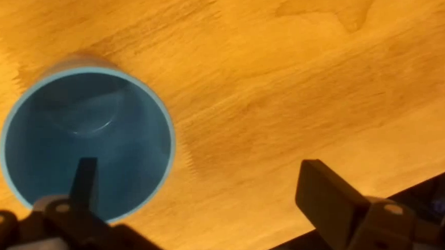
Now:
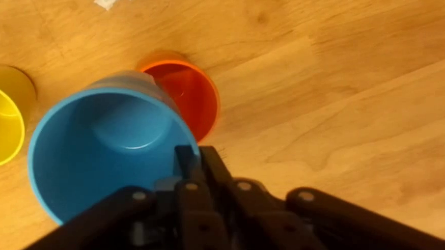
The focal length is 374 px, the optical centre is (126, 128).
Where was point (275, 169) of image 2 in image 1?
[293, 27]
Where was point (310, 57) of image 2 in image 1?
out of view
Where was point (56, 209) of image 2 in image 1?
moved
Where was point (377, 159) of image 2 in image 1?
[434, 12]
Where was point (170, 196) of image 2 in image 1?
on the gripper
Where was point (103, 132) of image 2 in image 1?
moved
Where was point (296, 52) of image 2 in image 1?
out of view
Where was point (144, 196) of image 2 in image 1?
on the gripper
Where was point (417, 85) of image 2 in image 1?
out of view
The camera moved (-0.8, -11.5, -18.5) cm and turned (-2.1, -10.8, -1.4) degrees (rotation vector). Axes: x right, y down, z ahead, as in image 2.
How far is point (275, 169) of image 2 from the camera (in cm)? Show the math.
Match in image 1: (293, 27)
Lens distortion: small
Corrected for the turn = (293, 27) rotated by (2.1, 10.8, 1.4) degrees = (392, 5)
Disparity in y = 5 − 169 = -164 px
Pixels from centre = 5 − 128 = -123 px
Depth = (focal length × move down − pixels from centre × move ahead) / disparity = (374 × (-11.5) − (-123) × (-18.5)) / (-164) = (-4301 − 2275.5) / (-164) = -6576.5 / (-164) = 40.1 cm
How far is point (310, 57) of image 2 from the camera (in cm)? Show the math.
Match in image 1: out of view, so can't triangulate
Depth by eye ≈ 35.3 cm
